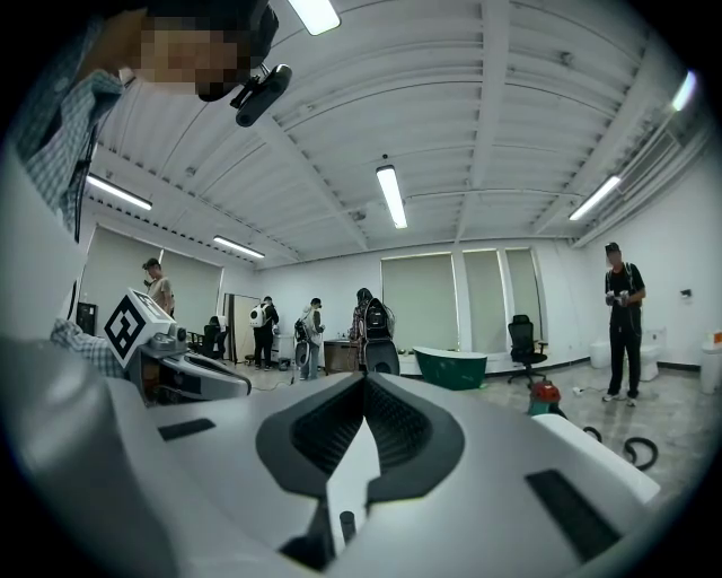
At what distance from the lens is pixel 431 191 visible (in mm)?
2173

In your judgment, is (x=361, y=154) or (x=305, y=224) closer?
(x=361, y=154)

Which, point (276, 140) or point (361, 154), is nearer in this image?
point (276, 140)

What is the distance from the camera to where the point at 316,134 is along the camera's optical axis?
1355 mm

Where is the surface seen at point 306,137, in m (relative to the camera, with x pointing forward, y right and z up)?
(1.367, -0.606, 1.569)

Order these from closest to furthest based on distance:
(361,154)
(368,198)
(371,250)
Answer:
(361,154) → (368,198) → (371,250)

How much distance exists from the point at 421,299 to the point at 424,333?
2.268ft

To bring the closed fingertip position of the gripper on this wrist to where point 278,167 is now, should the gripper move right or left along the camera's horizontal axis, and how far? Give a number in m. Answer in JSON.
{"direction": "left", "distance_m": 1.053}

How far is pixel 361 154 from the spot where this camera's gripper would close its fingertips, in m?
2.184

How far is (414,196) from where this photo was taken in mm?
2022

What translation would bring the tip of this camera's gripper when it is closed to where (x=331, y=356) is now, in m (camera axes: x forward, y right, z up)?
(3.117, -0.662, -1.310)

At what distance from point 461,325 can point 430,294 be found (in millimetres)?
884

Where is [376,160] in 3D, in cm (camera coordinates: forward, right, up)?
(171.7, 13.6, 149.3)

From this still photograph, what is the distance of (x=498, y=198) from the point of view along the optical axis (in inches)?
80.67

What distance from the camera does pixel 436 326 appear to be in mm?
3201

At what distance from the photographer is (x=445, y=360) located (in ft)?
7.688

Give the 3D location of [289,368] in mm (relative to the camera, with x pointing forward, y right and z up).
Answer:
(3471, -1713, -1836)

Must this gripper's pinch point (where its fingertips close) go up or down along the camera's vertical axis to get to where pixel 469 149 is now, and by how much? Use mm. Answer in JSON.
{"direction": "up", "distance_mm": 1622}

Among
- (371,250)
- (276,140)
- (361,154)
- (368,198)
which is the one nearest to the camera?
(276,140)

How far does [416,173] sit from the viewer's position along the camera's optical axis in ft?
6.158

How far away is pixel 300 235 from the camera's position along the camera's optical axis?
3314 millimetres

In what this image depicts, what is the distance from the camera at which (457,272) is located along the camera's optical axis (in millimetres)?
3194

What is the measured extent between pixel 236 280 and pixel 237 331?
4.662 feet

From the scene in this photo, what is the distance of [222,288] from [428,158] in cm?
519.8

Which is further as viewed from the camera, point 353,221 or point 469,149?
point 353,221

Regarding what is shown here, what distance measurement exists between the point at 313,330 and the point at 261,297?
270.2 cm

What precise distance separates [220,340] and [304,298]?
208.3 cm
